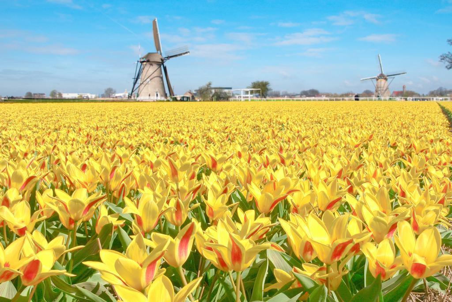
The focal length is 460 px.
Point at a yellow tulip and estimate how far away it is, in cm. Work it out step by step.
Pixel: (131, 265)
Edges: (84, 264), (161, 258)
Size in the image = sqrt((161 - 84)**2 + (264 - 258)**2) = 77 px
True size ~ 8.6 cm
Depth = focal length * true size / size in the image = 460 * 8.6 / 77 = 51.4 cm
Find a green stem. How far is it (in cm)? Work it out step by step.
Pixel: (73, 246)
Edges: (70, 273), (76, 221)
Size in the image = sqrt((76 - 70)**2 + (273 - 221)**2) = 52 px
True size ~ 7.9 cm
Depth = focal length * true size / size in the image = 460 * 7.9 / 52 = 69.9 cm
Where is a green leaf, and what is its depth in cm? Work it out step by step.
Pixel: (93, 246)
Edges: (73, 266), (112, 227)
Size in the image = sqrt((112 - 73)**2 + (266 - 227)**2) = 55 px
True size ~ 8.3 cm
Depth = focal length * true size / size in the image = 460 * 8.3 / 55 = 69.4 cm
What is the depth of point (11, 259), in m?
0.55
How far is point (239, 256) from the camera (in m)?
0.55
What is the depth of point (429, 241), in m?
0.56
